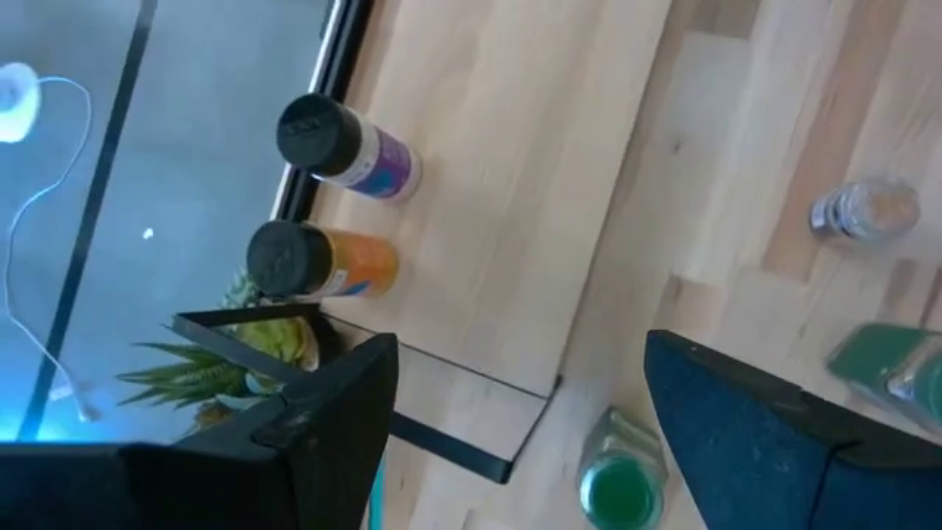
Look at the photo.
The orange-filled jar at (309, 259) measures 0.041 m across.
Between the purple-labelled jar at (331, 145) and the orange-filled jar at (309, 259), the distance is 0.065 m.
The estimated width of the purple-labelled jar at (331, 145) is 0.042 m.
